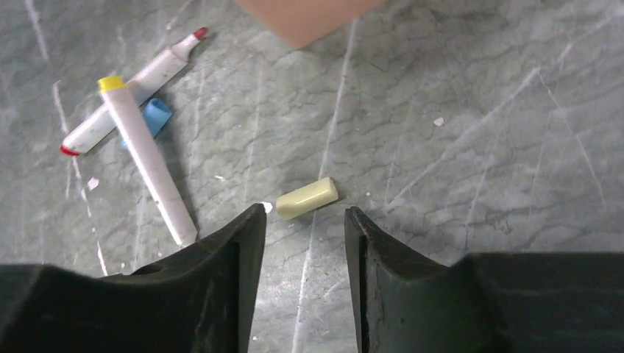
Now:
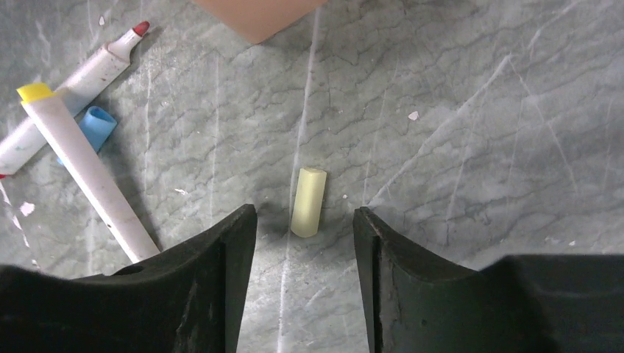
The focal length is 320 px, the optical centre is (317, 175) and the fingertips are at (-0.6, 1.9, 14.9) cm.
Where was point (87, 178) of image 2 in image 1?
[143, 160]
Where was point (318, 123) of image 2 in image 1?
[348, 123]
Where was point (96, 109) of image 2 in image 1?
[157, 100]
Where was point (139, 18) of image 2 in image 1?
[199, 25]
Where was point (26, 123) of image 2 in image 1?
[101, 109]
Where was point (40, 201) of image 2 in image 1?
[103, 177]
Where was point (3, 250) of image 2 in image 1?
[71, 218]
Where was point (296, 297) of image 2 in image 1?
[315, 286]
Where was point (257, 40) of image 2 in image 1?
[297, 46]
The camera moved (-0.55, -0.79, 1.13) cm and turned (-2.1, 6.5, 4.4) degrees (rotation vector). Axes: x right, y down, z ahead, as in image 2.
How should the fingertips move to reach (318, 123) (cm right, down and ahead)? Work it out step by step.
In image 1: (348, 123)
Lens distortion: small
Corrected for the turn = (348, 123) rotated by (2.1, -6.5, -4.4) degrees = (307, 110)
Shift in y = 110 - 123 = -13 px
Pixels from centre = 110 - 175 = -65 px
Depth = (focal length * move down - pixels from centre * move ahead) / shift = (320 * (-0.79) - (-65) * 1.13) / (-13) = (-252.8 - (-73.45)) / (-13) = -179.35 / (-13) = 13.8 cm
Right of the camera = (x - centre x) * depth / focal length = (318 - 317) * 13.8 / 320 = 0.0 cm
Down from the camera = (y - centre y) * depth / focal length = (123 - 175) * 13.8 / 320 = -2.2 cm
From the fingertips = (right, down, depth) - fingertips = (0.0, -2.2, 13.8) - (-0.6, 1.9, 14.9) = (0.6, -4.1, -1.1) cm
If I closed now, would that point be between the fingertips? no
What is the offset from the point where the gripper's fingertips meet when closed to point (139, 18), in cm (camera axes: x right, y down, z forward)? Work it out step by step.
In image 1: (199, 25)
Lens distortion: small
Corrected for the turn = (199, 25) rotated by (2.1, -6.5, -4.4) degrees = (140, 14)
Shift in y = 14 - 18 = -4 px, too small to triangulate
Depth ≈ 14.4 cm
Right of the camera = (x - centre x) * depth / focal length = (139 - 317) * 14.4 / 320 = -8.0 cm
Down from the camera = (y - centre y) * depth / focal length = (18 - 175) * 14.4 / 320 = -7.1 cm
From the fingertips = (right, down, depth) - fingertips = (-8.0, -7.1, 14.4) - (-0.6, 1.9, 14.9) = (-7.4, -9.0, -0.5) cm
If I closed now, would that point be between the fingertips? no
